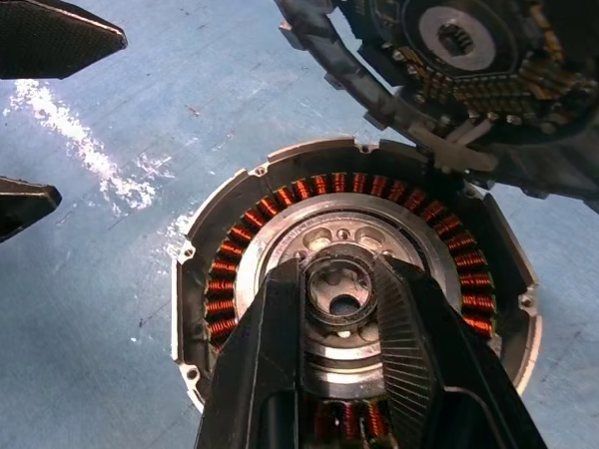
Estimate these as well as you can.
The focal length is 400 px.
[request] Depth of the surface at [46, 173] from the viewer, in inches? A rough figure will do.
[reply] 7 in
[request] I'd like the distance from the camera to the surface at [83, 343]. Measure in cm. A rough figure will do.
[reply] 14 cm
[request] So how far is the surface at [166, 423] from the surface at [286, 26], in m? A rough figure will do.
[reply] 0.12 m
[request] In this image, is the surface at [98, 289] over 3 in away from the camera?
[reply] Yep
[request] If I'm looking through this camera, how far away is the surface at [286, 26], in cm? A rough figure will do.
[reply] 10 cm
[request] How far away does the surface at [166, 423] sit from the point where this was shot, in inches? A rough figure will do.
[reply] 5 in
